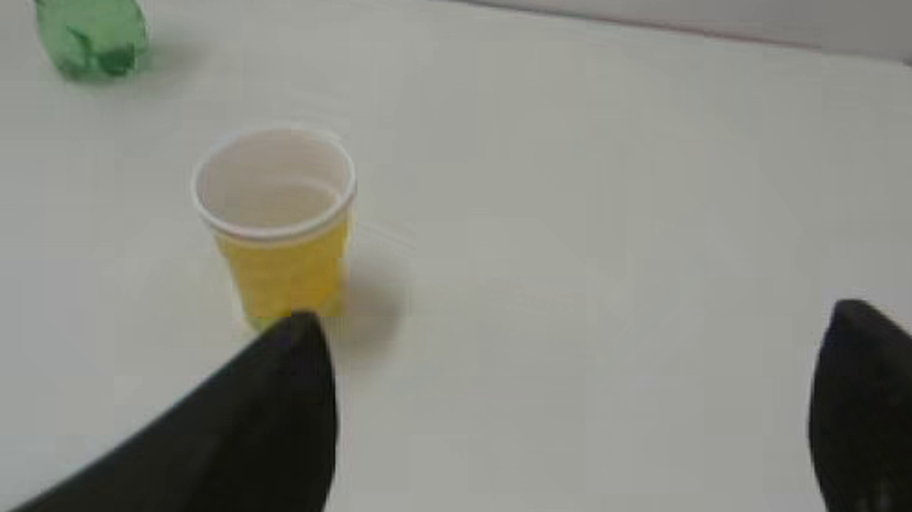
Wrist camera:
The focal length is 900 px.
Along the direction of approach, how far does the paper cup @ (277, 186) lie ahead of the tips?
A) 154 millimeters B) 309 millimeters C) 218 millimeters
B
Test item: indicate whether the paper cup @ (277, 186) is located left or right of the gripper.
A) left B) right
A
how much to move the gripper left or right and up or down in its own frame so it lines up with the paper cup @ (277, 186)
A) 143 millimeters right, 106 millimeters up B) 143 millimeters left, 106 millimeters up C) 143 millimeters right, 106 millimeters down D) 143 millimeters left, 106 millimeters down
D
